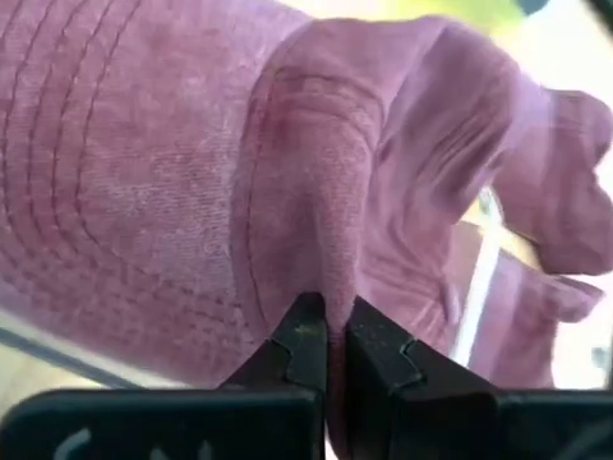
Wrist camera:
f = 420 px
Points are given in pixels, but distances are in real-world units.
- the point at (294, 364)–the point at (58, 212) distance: 97 mm
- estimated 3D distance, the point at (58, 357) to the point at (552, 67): 538 mm
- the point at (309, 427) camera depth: 35 mm
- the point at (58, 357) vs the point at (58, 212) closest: The point at (58, 212)
